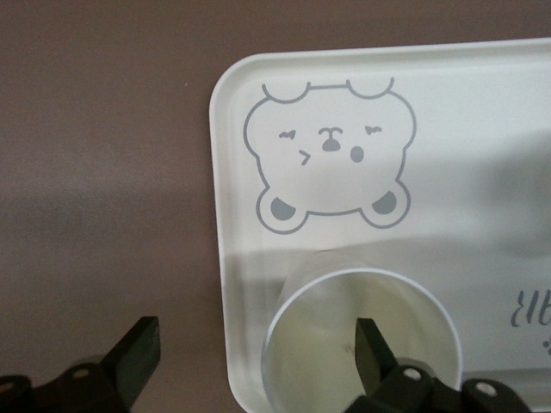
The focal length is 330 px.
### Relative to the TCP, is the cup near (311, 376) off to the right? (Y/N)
Y.

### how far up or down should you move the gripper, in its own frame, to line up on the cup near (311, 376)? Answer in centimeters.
Down by 2.9 centimeters.

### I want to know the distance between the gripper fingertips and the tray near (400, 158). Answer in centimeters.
13.1 centimeters.

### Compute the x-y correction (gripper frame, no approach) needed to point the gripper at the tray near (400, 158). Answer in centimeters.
Right by 8.4 centimeters; up by 9.0 centimeters.

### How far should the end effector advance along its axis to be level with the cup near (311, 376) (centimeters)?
1.3 centimeters.

